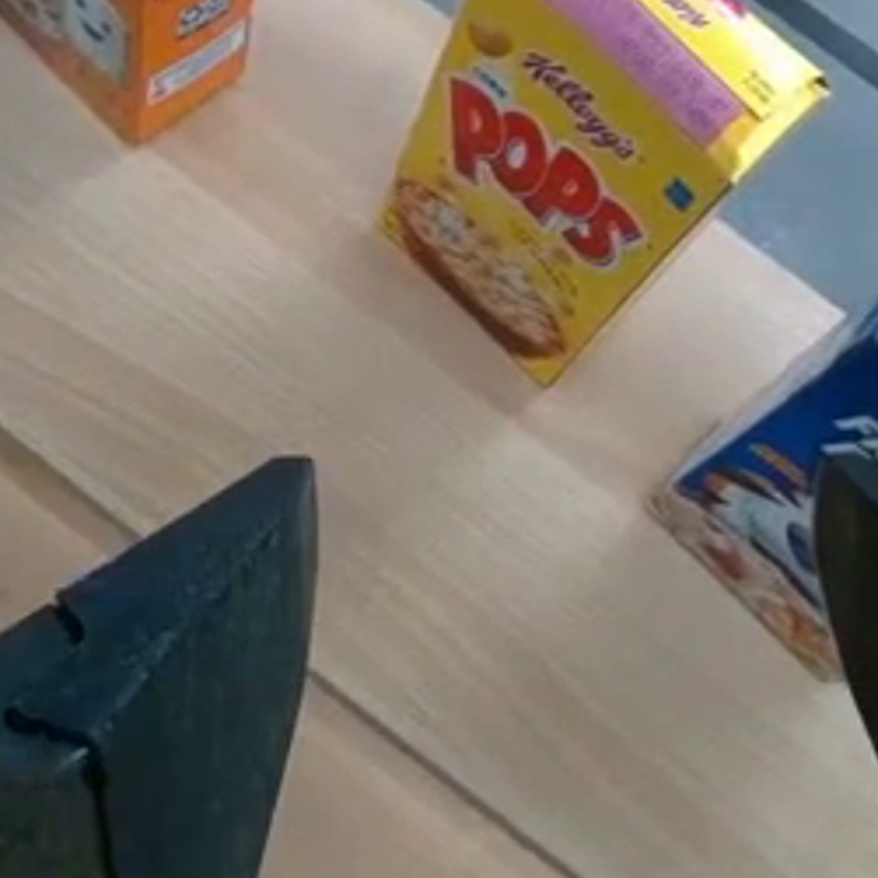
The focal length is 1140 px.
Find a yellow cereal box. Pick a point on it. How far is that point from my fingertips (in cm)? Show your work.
Where the fingertips would meet: pixel (582, 498), depth ~ 10.9 cm
Yellow cereal box: pixel (617, 92), depth ~ 24.1 cm
Forward = object depth - fingertip depth = 24.1 - 10.9 = 13.2 cm
Right of the fingertips ~ 2.0 cm
Down from the fingertips ~ -6.4 cm
Distance = sqrt(forward**2 + right**2 + down**2) = sqrt(13.2**2 + 2.0**2 + (-6.4)**2) = 14.8 cm
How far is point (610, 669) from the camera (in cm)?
30.3
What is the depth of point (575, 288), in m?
0.290
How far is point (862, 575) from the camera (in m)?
0.095
